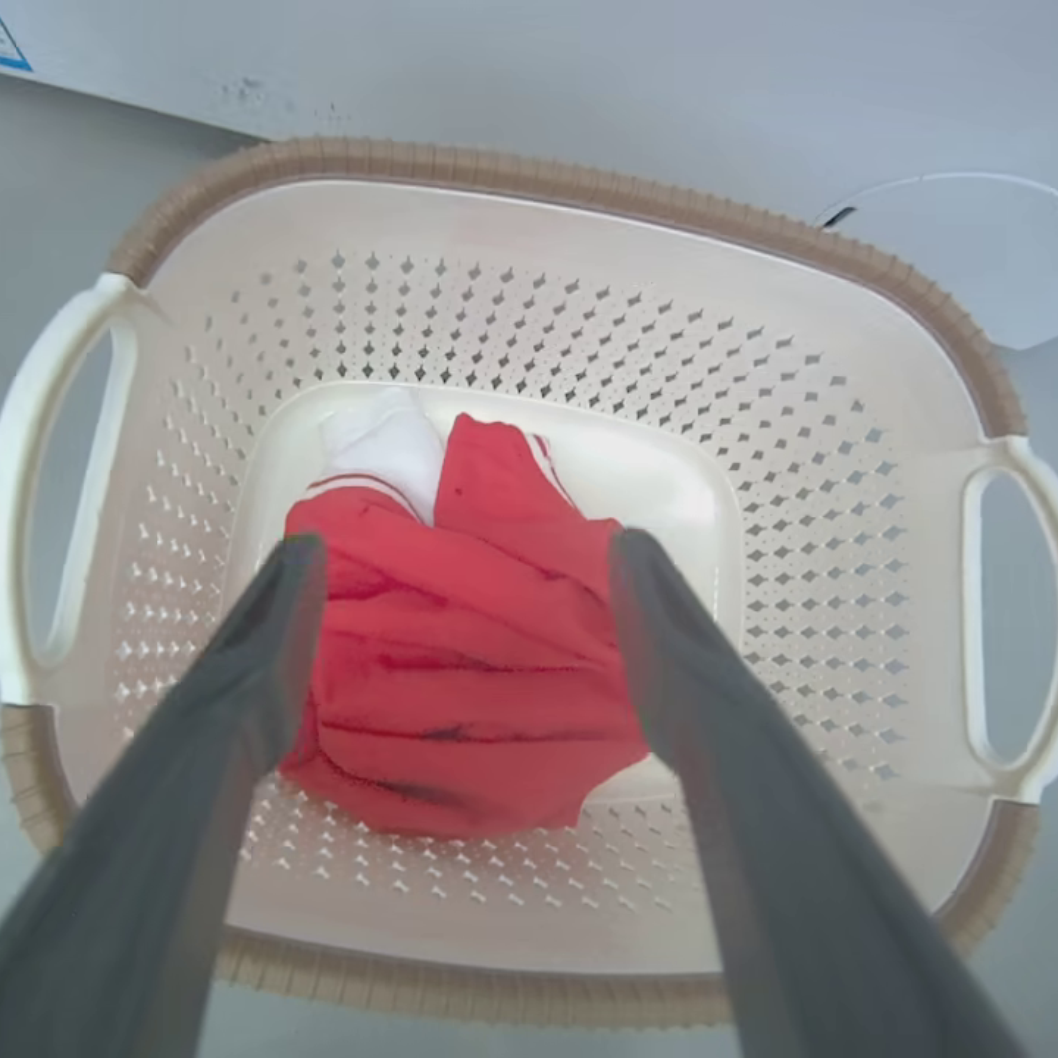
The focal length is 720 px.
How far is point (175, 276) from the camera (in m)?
0.216
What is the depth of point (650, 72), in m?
0.266
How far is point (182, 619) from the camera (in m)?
0.268
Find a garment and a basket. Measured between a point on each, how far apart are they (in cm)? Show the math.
Garment: at (456, 675), depth ≈ 27.6 cm
Basket: at (576, 184), depth ≈ 23.6 cm
Difference across the image ≈ 17.5 cm
Depth difference = 27.6 - 23.6 = 4.0 cm
Straight-line distance = sqrt(difference across the image^2 + depth difference^2) = sqrt(17.5^2 + 4.0^2) = 18.0 cm
